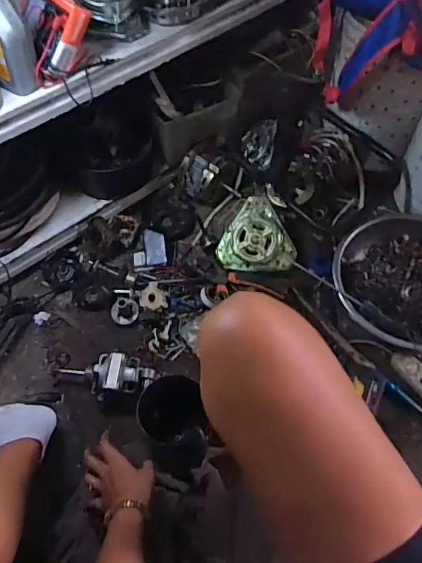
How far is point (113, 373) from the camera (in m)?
0.87
